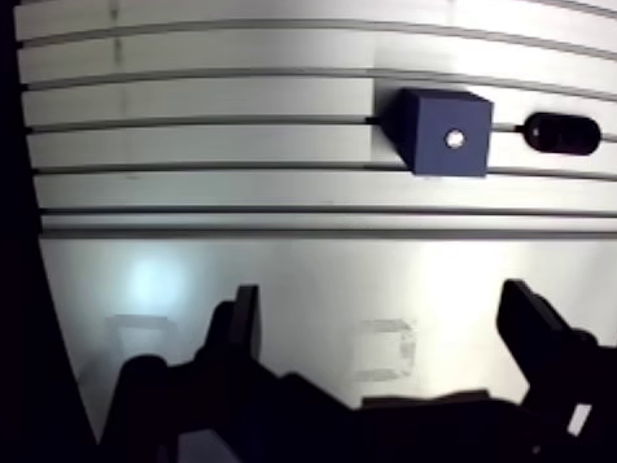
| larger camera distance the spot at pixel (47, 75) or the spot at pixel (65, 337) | the spot at pixel (65, 337) |
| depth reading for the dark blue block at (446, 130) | 442 mm |
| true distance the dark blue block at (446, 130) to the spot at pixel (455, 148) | 20 mm |
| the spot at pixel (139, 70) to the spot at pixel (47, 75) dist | 109 mm |
